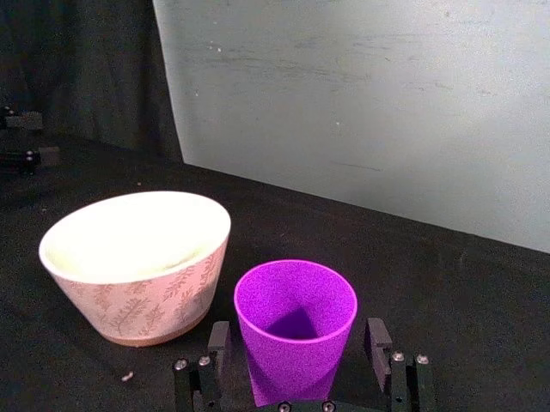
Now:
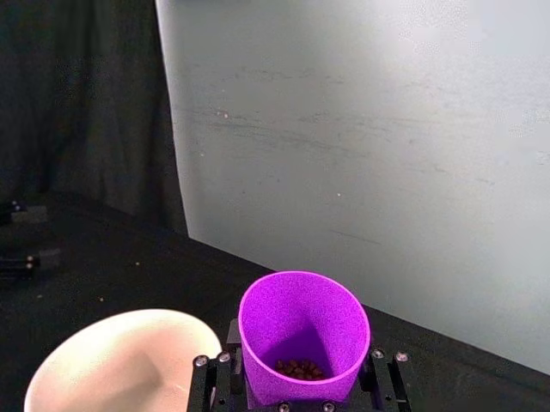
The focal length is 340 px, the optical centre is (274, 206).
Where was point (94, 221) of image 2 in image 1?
[90, 153]
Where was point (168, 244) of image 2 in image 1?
[165, 168]
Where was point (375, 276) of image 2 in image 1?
[376, 206]
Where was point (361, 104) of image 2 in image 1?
[359, 21]
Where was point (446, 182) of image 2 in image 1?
[447, 98]
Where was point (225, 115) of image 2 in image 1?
[218, 49]
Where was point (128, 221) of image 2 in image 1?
[124, 152]
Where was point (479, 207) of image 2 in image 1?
[481, 122]
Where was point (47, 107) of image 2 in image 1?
[32, 43]
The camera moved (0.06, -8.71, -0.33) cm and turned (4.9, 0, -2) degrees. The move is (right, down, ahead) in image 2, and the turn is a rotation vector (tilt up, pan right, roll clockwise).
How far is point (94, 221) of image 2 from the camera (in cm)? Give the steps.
Same point in image 1: (90, 153)
Lens distortion: small
Corrected for the turn = (90, 153) rotated by (-4.9, 0, 2) degrees = (93, 176)
Shift in y = 176 - 221 = -45 px
Pixels from centre = 176 - 206 = -30 px
Depth = (focal length × move down - pixels from centre × move ahead) / shift = (340 × (-8.71) - (-30) × (-0.33)) / (-45) = (-2961.4 - 9.9) / (-45) = -2971.3 / (-45) = 66.0 cm
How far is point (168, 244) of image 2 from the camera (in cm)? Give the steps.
Same point in image 1: (165, 168)
Lens distortion: small
Corrected for the turn = (165, 168) rotated by (-4.9, 0, 2) degrees = (167, 193)
Shift in y = 193 - 244 = -51 px
Pixels from centre = 193 - 206 = -13 px
Depth = (focal length × move down - pixels from centre × move ahead) / shift = (340 × (-8.71) - (-13) × (-0.33)) / (-51) = (-2961.4 - 4.29) / (-51) = -2965.69 / (-51) = 58.2 cm
